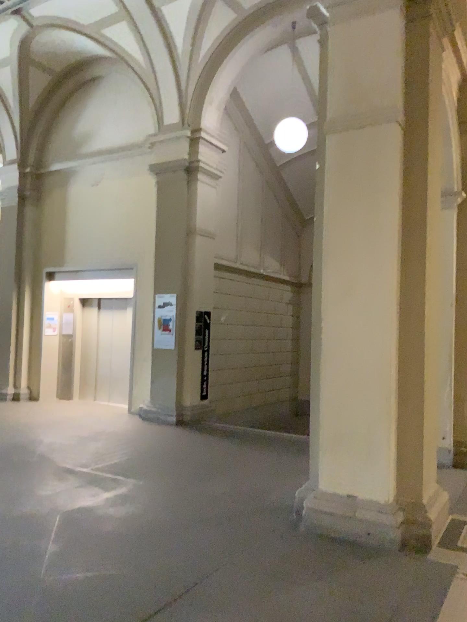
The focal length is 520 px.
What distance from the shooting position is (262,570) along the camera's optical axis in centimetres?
325

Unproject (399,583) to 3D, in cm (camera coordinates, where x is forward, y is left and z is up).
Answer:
(314, -100, -166)

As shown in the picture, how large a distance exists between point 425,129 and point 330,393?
226 cm

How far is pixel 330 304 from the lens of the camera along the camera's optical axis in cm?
409

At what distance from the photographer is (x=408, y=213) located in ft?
12.9

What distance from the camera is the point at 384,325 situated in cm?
385

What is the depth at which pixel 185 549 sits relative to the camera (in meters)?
3.52

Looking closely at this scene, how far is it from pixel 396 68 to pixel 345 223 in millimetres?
1232

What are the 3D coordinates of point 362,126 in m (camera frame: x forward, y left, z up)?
(4.01, -0.99, 1.42)

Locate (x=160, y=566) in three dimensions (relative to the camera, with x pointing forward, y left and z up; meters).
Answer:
(3.26, 0.46, -1.62)

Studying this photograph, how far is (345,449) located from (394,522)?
1.97 ft

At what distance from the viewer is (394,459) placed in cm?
388

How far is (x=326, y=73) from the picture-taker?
435 centimetres

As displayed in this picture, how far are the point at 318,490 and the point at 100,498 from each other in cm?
188

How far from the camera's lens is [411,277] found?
3.93m

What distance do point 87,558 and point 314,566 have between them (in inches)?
57.2

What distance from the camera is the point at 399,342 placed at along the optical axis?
3896 mm
